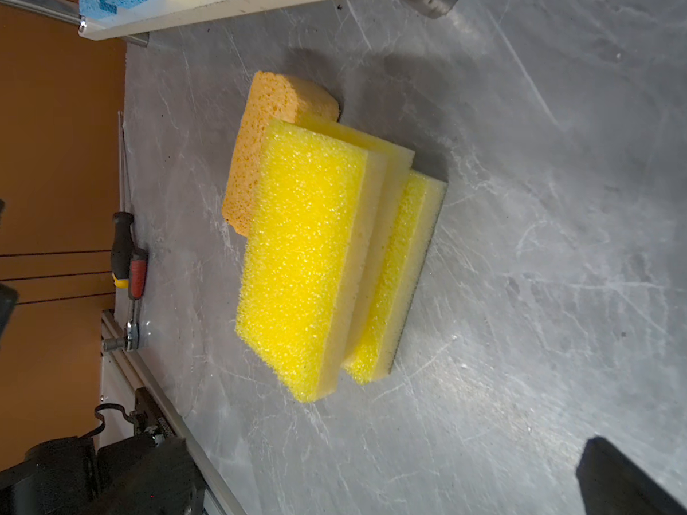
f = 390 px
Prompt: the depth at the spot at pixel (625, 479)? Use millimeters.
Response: 74 millimeters

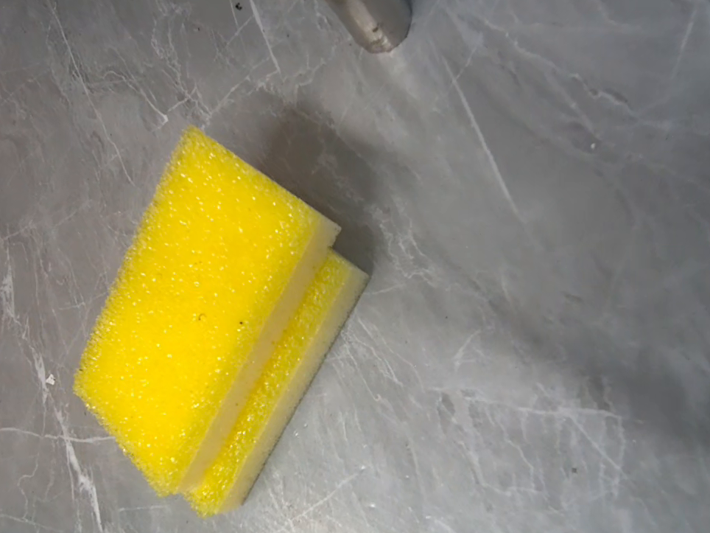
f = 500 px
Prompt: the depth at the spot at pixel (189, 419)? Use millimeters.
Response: 176 millimeters

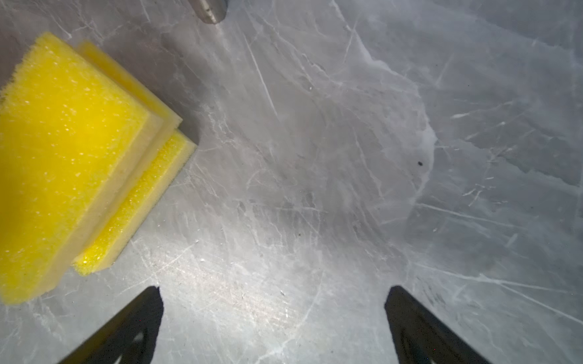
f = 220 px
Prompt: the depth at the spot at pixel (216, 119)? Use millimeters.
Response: 165 millimeters

